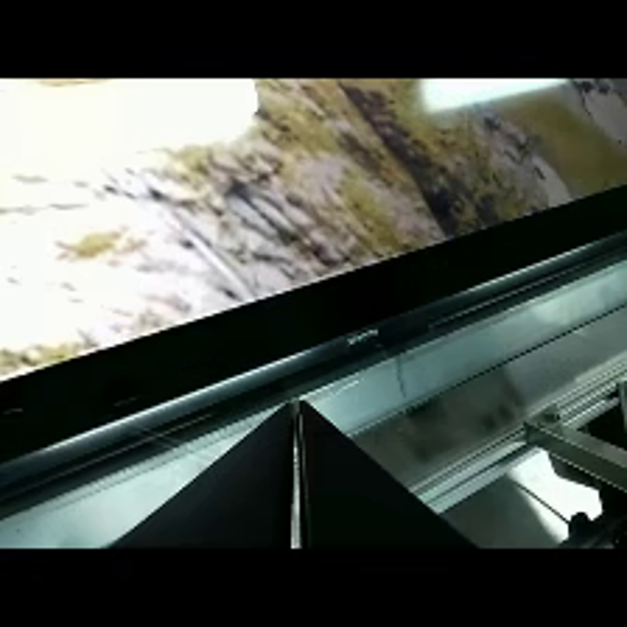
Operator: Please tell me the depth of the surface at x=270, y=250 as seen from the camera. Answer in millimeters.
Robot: Depth: 456 mm.
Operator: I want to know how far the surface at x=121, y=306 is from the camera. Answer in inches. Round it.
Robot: It's about 16 in away.
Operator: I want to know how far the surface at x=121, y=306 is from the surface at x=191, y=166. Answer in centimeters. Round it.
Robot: Roughly 10 cm.
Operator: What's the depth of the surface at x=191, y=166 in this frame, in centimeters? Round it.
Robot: I'd say 43 cm.
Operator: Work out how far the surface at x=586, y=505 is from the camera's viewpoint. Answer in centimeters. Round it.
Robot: The camera is 56 cm from the surface at x=586, y=505.
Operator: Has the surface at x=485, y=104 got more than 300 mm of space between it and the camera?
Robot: yes
